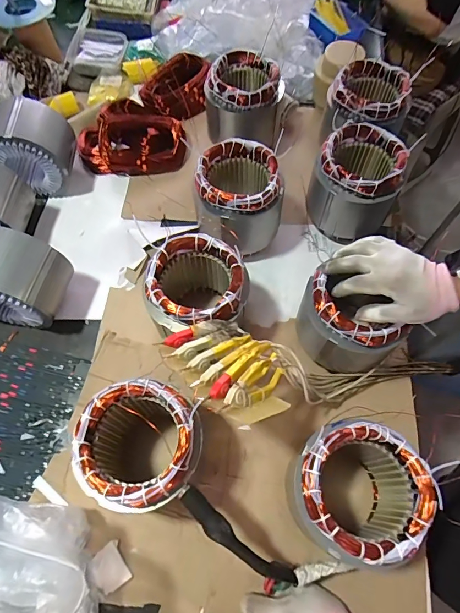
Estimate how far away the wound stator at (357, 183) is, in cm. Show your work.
Edge pixels: (379, 126), (331, 240)
Real size: about 22.6 cm
Size in pixels = sqrt((379 - 331)^2 + (240 - 126)^2) = 124 px
Focal length: about 380 px
Depth = focal length * real size / size in pixels = 380 * 22.6 / 124 = 69.3 cm
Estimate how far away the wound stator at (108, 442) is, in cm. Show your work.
Edge pixels: (138, 378), (138, 513)
Real size: about 18.0 cm
Size in pixels = 513 - 378 = 135 px
Depth = focal length * real size / size in pixels = 380 * 18.0 / 135 = 50.7 cm
